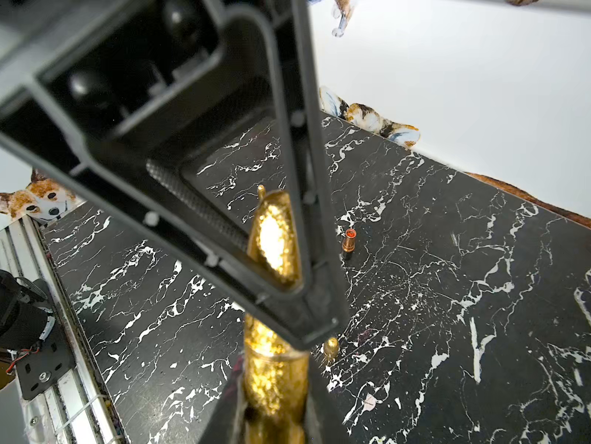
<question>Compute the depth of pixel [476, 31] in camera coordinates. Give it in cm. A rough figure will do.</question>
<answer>about 43 centimetres</answer>
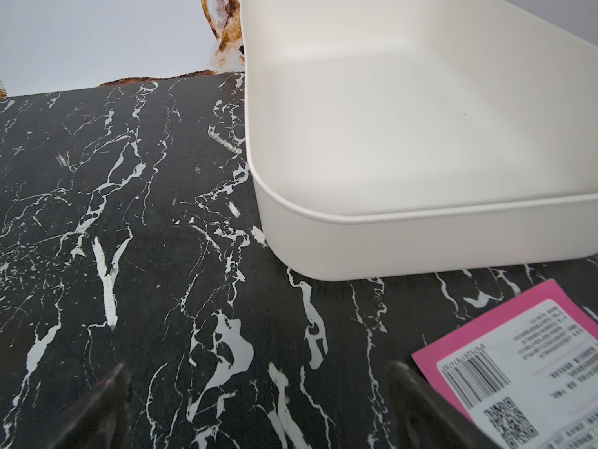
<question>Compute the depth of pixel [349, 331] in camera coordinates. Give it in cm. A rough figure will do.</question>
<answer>about 17 centimetres</answer>
